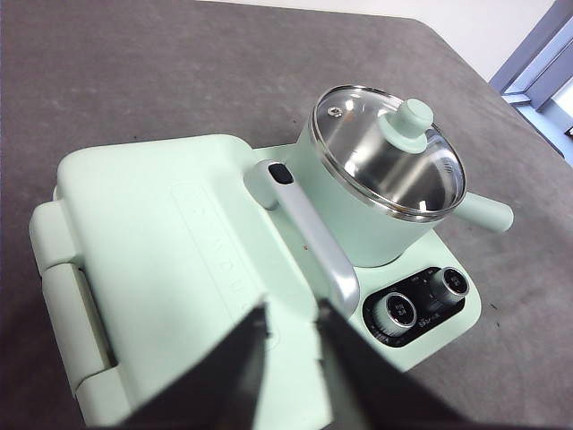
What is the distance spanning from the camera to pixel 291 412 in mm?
250

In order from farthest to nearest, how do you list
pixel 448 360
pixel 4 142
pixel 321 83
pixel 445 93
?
pixel 445 93 → pixel 321 83 → pixel 448 360 → pixel 4 142

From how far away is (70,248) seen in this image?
0.271m

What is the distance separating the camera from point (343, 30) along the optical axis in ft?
2.692

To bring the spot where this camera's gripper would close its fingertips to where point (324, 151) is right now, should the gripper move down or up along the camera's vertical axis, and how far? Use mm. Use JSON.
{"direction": "up", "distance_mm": 81}

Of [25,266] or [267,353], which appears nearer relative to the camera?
[267,353]

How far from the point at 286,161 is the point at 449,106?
1.723 ft

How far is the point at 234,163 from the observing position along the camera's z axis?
35.9 centimetres

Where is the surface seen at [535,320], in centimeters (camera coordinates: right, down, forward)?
(30.9, 13.4, 52.0)

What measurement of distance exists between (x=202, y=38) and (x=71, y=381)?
52.3 cm

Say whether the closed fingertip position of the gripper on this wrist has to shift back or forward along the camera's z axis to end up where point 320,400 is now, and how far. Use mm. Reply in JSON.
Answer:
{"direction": "forward", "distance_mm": 138}

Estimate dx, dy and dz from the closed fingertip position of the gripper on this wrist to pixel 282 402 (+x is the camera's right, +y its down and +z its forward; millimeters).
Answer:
(-8, 86, 129)

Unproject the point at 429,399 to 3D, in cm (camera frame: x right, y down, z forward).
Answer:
(2.4, 3.2, 7.2)

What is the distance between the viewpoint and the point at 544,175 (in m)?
0.773

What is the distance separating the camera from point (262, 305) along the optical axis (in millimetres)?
277

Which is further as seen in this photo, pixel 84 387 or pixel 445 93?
pixel 445 93

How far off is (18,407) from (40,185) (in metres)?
0.192

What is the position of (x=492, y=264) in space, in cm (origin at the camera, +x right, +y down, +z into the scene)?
(27.1, 6.7, 55.6)

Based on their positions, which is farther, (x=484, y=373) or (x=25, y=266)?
(x=484, y=373)

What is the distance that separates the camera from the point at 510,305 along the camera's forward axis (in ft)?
1.704

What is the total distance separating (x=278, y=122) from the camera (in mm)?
567

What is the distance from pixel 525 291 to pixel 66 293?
0.541 m

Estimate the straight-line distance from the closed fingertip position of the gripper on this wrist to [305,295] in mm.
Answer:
181

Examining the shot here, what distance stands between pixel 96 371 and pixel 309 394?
12.9 cm

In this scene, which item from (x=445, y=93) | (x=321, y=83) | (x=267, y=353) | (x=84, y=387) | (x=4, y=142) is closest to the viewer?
(x=84, y=387)

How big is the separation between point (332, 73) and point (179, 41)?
25.8cm

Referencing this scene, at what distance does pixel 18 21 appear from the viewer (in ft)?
1.608
